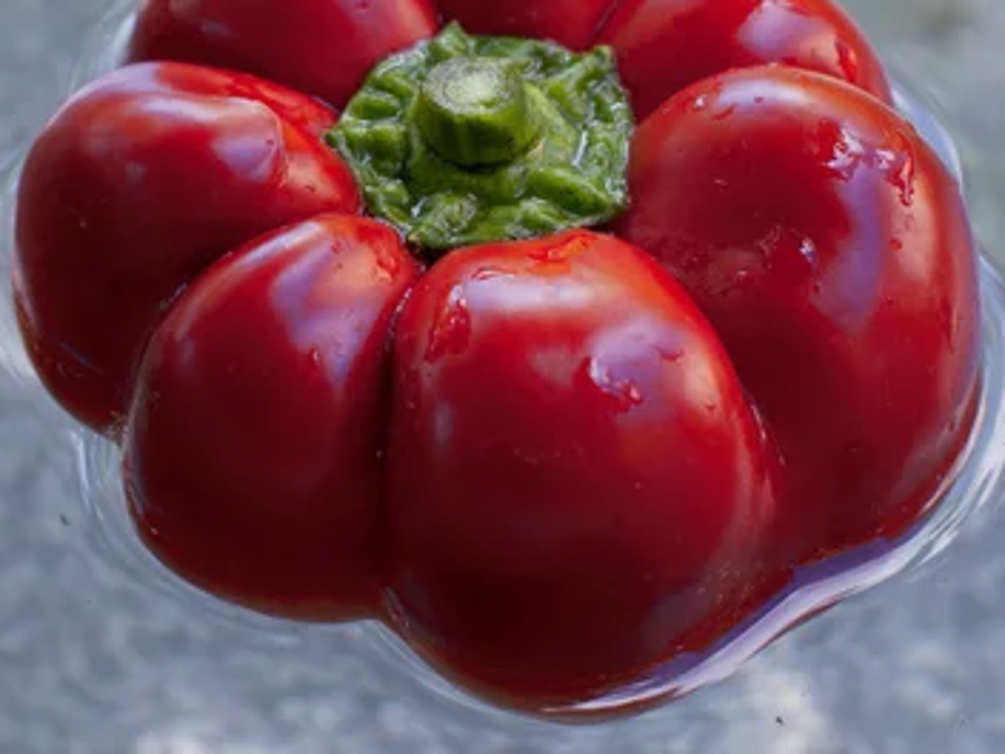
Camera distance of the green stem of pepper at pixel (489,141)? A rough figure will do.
27 cm
